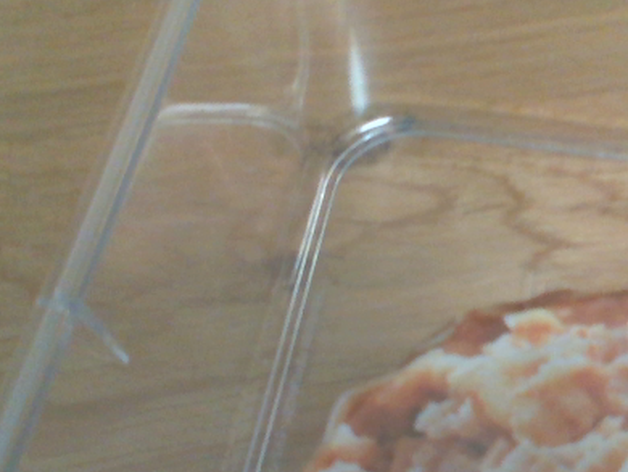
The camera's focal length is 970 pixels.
Please tell me the depth of the spot at (x=282, y=226) as seen from the camera. Answer in cm. 24.4
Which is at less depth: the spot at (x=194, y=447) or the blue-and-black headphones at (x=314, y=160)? Not in frame
How far away does the spot at (x=229, y=427) sit from the point where this was shot, in cm? 21.9
